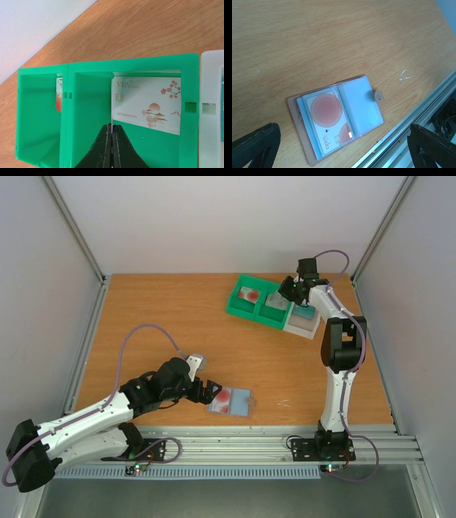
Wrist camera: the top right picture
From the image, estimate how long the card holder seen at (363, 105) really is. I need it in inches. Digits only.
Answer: 6
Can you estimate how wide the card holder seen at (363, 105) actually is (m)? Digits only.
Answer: 0.10
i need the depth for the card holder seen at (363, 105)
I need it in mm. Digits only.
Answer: 246
